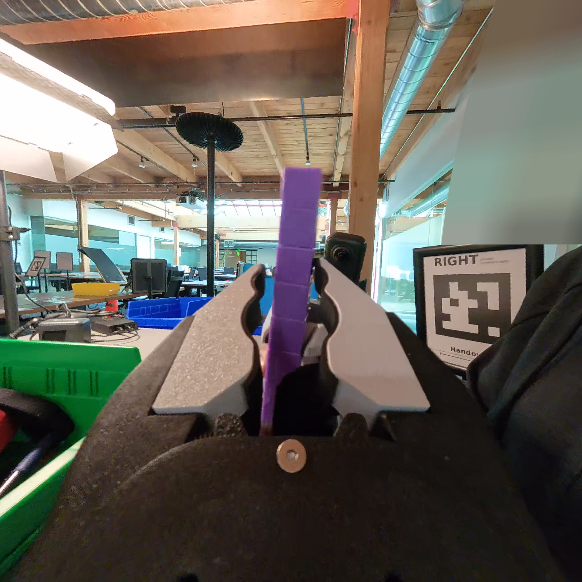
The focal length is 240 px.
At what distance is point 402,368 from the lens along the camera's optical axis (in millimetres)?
72

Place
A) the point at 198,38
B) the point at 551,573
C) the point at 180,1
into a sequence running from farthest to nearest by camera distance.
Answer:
1. the point at 198,38
2. the point at 180,1
3. the point at 551,573

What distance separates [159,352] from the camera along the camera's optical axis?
79mm

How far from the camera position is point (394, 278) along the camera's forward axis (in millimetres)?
4812

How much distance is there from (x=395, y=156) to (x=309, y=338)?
5.648 meters

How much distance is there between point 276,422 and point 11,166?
0.831 meters

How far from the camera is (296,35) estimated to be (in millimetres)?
1843

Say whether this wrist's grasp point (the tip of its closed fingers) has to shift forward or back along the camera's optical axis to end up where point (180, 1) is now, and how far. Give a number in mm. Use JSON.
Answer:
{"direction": "forward", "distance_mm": 1290}

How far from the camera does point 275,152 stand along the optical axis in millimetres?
4362

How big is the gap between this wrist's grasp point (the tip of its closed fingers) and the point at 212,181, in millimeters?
1668

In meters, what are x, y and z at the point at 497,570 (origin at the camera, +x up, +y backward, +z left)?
(-0.042, -0.037, -0.031)

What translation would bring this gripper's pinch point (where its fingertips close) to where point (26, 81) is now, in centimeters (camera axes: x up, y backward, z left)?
(29.7, -21.4, 39.6)

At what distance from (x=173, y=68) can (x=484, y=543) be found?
9.450ft

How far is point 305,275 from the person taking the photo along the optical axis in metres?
0.130

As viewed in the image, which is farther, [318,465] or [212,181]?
[212,181]

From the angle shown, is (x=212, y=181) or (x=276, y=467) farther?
(x=212, y=181)

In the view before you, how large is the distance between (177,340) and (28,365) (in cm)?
29.0

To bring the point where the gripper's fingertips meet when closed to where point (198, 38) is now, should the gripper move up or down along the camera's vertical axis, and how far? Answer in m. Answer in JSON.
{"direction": "up", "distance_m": 1.975}

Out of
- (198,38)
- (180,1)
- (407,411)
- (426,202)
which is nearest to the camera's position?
(407,411)

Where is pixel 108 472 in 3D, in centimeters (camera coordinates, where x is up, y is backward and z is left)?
(-3.8, -5.2, 3.9)

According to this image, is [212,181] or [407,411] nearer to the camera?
[407,411]

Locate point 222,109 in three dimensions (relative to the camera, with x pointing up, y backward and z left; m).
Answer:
(2.549, -3.425, 0.959)

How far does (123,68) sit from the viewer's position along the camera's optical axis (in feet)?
6.698

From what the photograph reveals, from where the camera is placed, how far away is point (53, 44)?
208.0cm

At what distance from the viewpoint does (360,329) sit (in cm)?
8.6

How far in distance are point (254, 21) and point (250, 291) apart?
2.597 m

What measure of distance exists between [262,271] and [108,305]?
9.569ft
